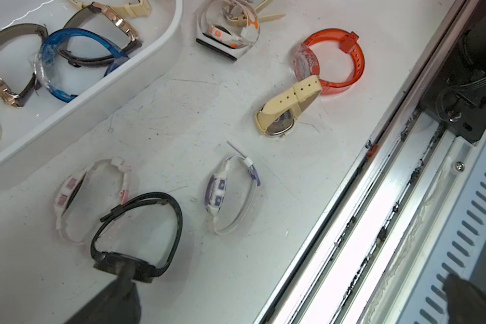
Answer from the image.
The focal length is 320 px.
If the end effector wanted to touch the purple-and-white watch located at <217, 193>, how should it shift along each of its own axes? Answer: left by 5.7 centimeters, down by 8.8 centimeters, forward by 15.1 centimeters
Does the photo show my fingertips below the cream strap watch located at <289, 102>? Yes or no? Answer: yes
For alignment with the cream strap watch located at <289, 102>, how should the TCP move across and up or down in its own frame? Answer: right by 0.2 centimeters, down by 2.7 centimeters
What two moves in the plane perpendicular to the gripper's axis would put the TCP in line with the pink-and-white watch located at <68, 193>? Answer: left by 17.0 centimeters, down by 7.7 centimeters
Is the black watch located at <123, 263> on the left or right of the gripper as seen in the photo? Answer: left
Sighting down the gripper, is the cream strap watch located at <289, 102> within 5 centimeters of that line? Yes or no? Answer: yes
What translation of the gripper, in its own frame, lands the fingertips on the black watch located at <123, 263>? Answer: left by 11.8 centimeters, down by 10.7 centimeters, forward by 10.2 centimeters
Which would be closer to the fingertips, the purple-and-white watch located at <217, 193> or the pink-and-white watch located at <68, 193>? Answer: the purple-and-white watch
